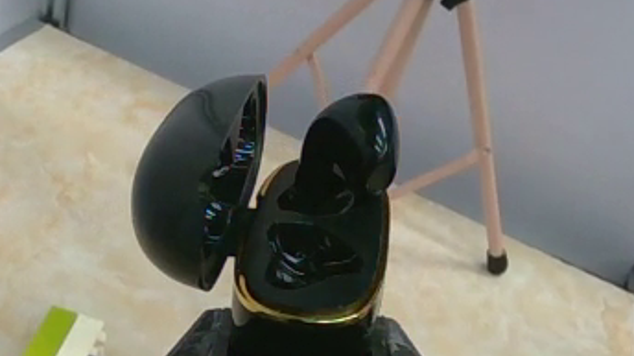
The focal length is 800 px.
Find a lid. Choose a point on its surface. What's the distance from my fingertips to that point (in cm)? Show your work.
Where the fingertips would meet: pixel (296, 338), depth ~ 14.9 cm
Lid: pixel (194, 183), depth ~ 11.2 cm
Forward = object depth - fingertip depth = 11.2 - 14.9 = -3.7 cm
Right of the fingertips ~ -1.4 cm
Down from the fingertips ~ -2.6 cm
Distance = sqrt(forward**2 + right**2 + down**2) = sqrt((-3.7)**2 + (-1.4)**2 + (-2.6)**2) = 4.7 cm
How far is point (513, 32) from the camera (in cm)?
79.3
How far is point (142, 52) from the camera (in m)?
0.951
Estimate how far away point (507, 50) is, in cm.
80.4
